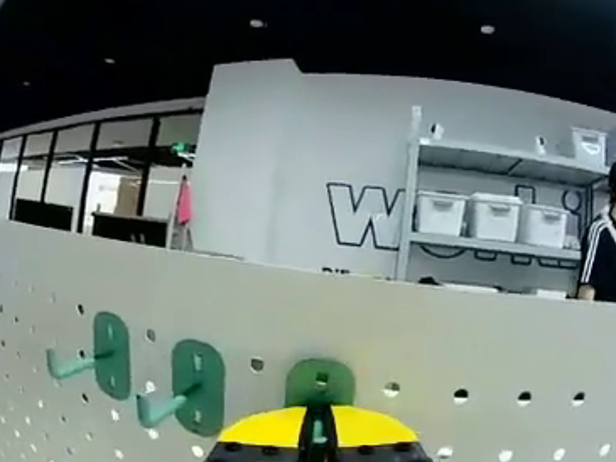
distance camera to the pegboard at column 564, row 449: 10 cm
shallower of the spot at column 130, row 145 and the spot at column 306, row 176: the spot at column 306, row 176
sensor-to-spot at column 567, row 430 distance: 10 cm
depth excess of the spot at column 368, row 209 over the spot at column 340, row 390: 248 cm
